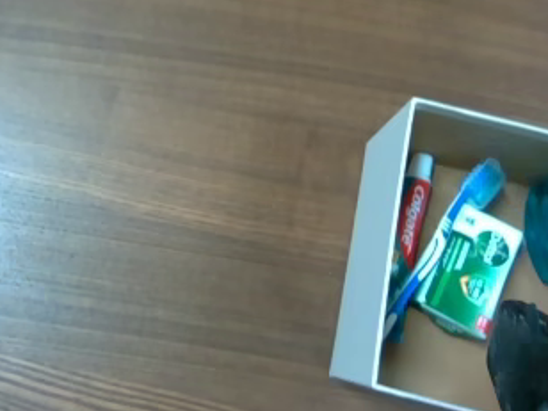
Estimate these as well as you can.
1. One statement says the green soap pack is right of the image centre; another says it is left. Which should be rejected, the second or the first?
the second
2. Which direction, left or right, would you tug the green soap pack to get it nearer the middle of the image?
left
